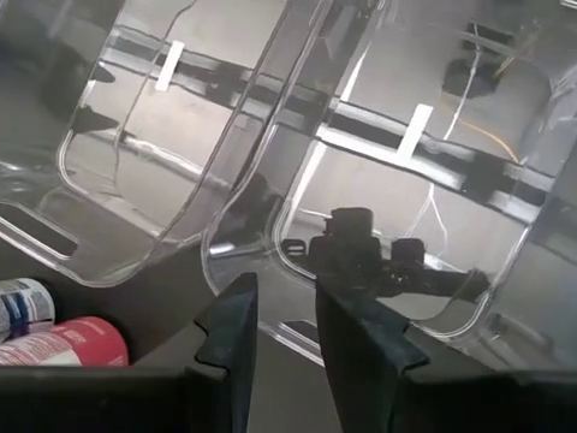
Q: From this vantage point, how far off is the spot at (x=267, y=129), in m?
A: 0.278 metres.
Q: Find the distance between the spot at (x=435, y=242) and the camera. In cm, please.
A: 26.3 centimetres.
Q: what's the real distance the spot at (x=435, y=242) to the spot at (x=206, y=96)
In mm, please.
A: 190 millimetres.
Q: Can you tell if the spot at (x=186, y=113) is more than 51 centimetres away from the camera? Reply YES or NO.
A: NO.
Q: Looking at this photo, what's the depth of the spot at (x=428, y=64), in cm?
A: 26.6 centimetres.
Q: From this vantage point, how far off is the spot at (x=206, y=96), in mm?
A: 285 millimetres.
